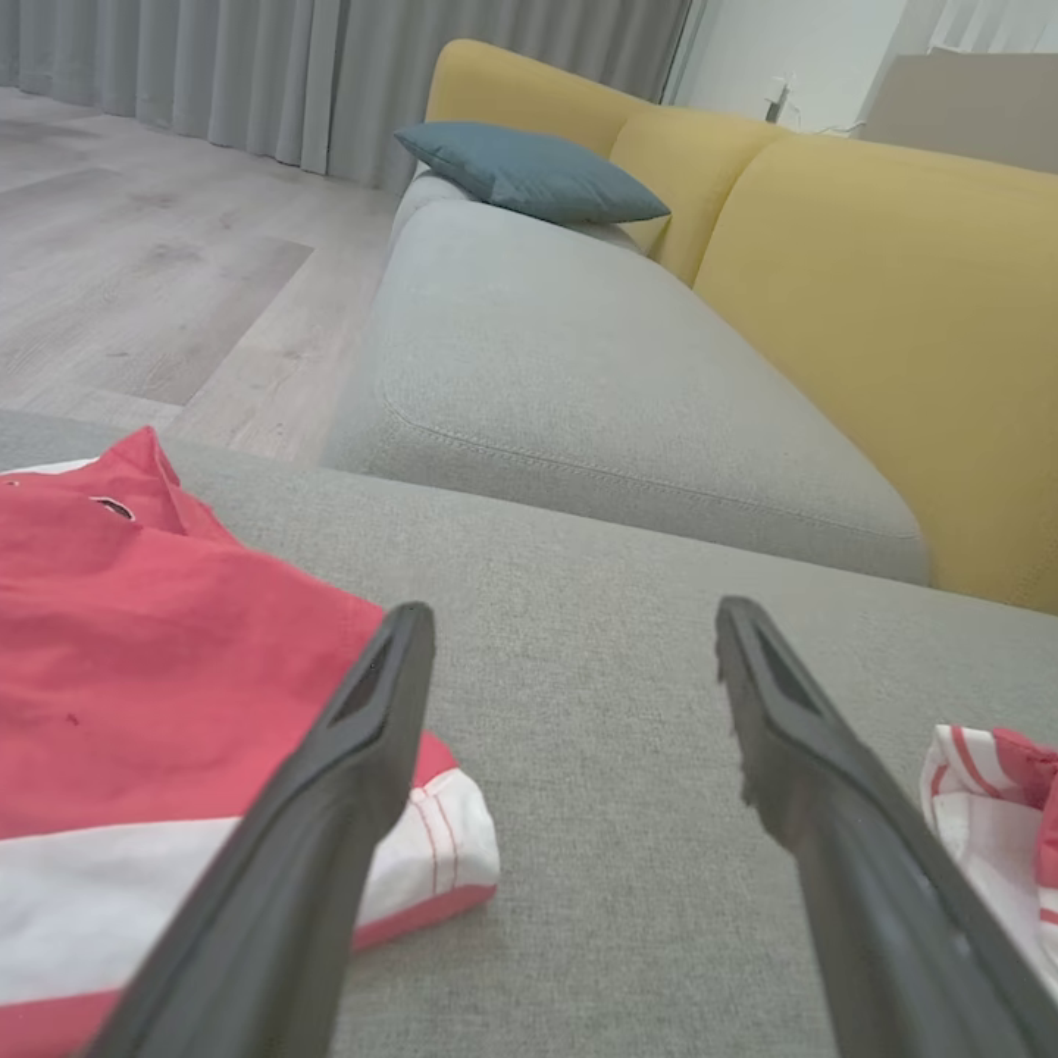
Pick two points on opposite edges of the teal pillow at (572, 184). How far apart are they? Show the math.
Physical size ≈ 65.1 cm
Endpoints: (398, 132), (668, 213)
Size in pixels = √((668 - 398)² + (213 - 132)²) = 282 px
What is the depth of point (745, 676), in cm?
9.1
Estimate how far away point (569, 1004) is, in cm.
17.6
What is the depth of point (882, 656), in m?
0.358
